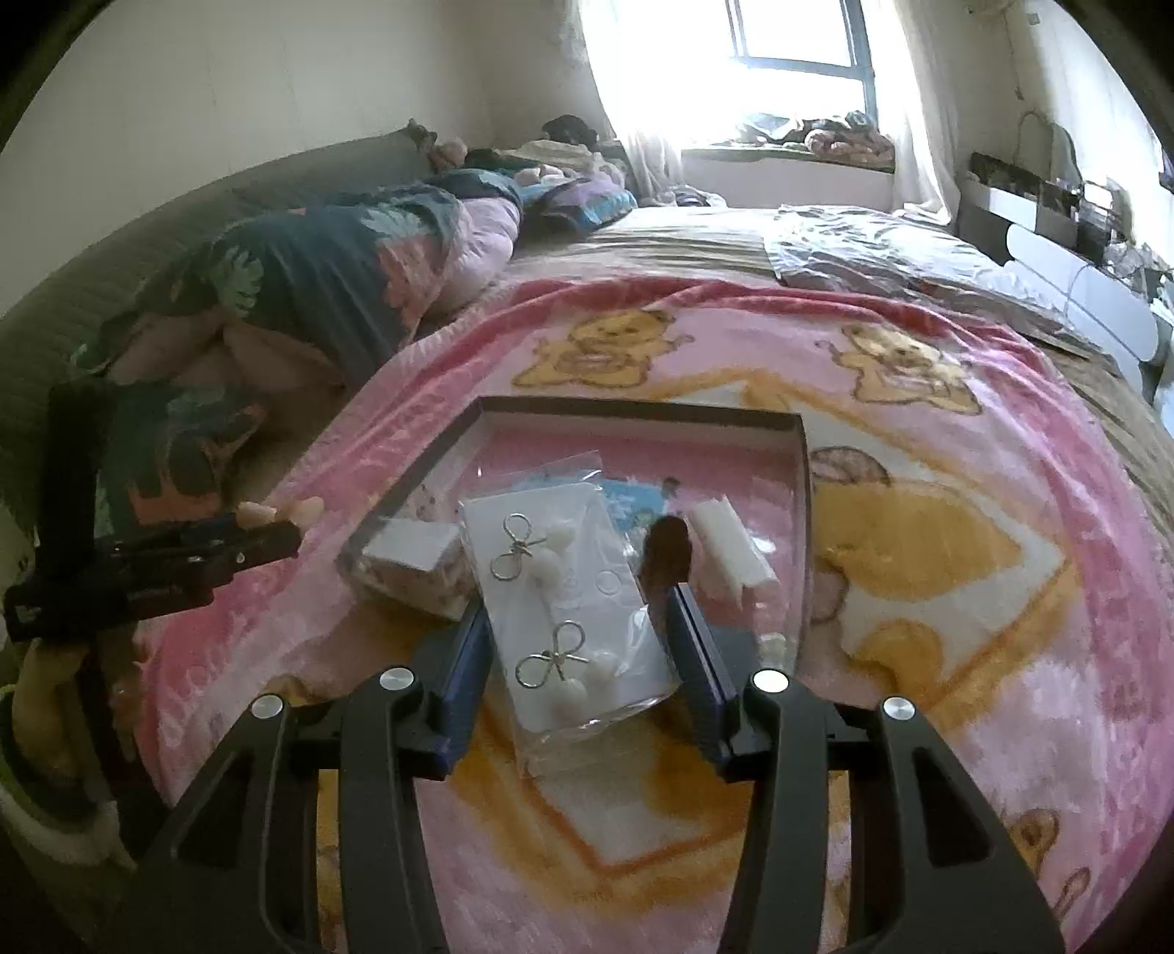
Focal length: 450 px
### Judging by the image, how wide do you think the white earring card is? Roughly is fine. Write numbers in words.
Four centimetres

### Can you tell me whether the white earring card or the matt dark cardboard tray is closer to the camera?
The white earring card

